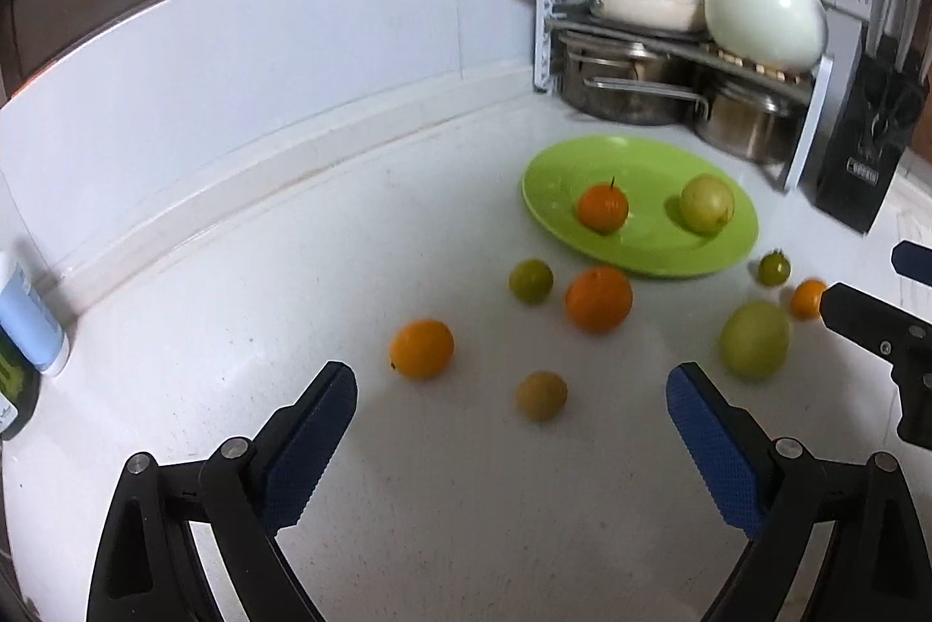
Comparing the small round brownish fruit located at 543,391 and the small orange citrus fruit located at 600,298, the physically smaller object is the small round brownish fruit.
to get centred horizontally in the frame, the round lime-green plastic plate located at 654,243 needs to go left.
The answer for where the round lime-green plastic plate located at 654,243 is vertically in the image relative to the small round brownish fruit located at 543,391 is up.
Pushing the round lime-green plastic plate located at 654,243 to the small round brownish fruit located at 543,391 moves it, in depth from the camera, closer
